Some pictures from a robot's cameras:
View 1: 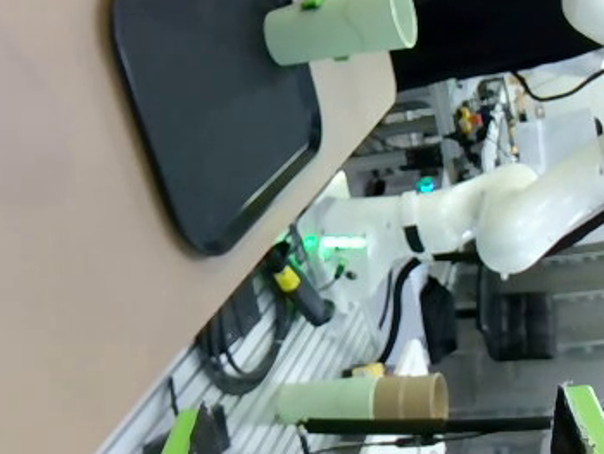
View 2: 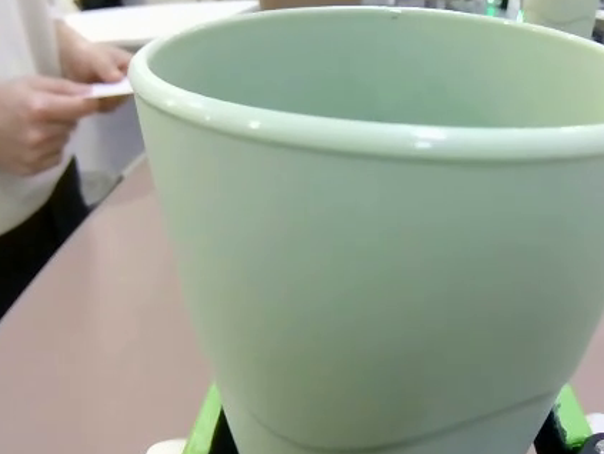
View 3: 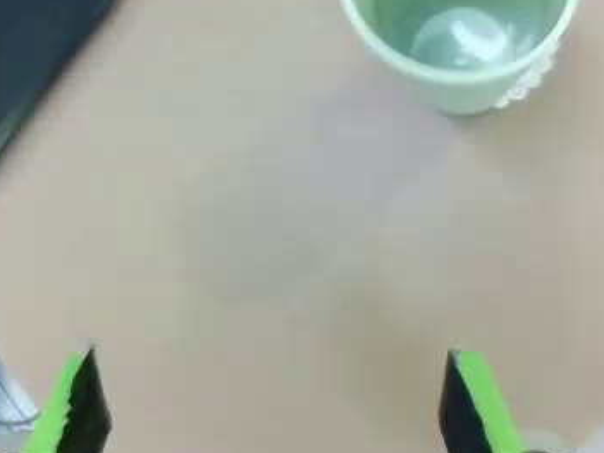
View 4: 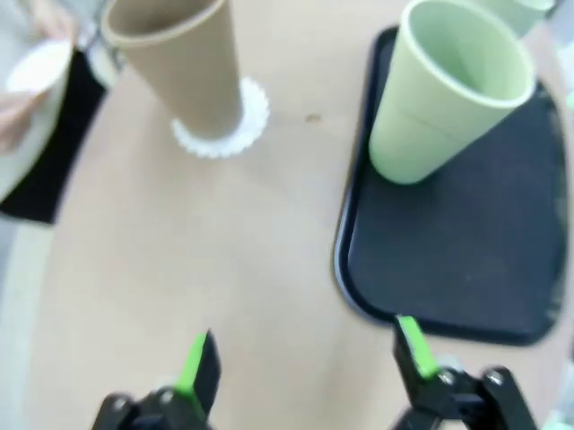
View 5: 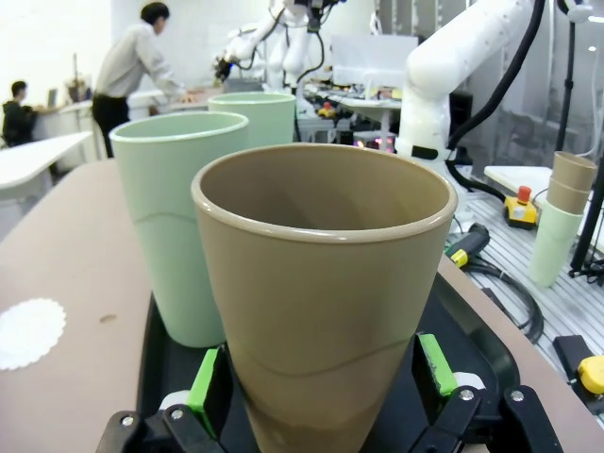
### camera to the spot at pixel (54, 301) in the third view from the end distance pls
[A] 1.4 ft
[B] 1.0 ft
[A] 1.4 ft

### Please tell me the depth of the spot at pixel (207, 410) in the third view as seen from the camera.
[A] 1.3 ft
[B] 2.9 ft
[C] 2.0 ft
[A] 1.3 ft

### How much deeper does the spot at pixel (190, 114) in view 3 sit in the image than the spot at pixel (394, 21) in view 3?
0.3 ft

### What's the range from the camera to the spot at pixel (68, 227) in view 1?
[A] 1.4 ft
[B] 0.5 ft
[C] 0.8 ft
[A] 1.4 ft

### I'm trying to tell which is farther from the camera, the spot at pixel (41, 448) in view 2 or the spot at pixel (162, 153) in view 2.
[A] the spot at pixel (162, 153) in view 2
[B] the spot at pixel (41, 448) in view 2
[B] the spot at pixel (41, 448) in view 2

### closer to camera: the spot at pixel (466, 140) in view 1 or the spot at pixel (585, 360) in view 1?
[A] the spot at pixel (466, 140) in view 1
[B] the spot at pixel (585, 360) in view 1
[A] the spot at pixel (466, 140) in view 1

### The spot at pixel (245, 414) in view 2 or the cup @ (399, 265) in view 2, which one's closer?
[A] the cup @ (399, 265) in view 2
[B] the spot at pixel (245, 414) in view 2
[A] the cup @ (399, 265) in view 2

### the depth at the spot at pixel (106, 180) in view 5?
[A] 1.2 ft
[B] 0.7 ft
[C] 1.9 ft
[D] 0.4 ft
[C] 1.9 ft

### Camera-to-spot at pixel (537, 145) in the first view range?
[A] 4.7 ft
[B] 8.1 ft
[B] 8.1 ft

